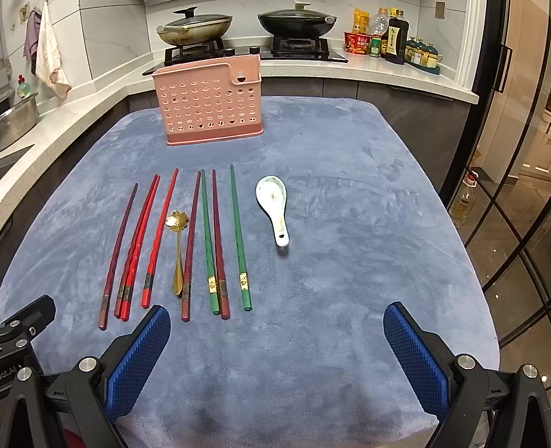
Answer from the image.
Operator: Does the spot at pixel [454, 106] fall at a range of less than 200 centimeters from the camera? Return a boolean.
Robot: true
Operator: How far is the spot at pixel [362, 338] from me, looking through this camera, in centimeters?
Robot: 21.2 centimeters
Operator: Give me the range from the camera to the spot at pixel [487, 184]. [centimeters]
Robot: 174.4 centimeters
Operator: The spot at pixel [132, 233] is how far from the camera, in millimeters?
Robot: 307 millimeters
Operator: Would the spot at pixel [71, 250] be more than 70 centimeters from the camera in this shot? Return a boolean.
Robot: false
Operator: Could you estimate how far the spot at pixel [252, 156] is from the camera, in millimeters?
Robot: 419 millimeters
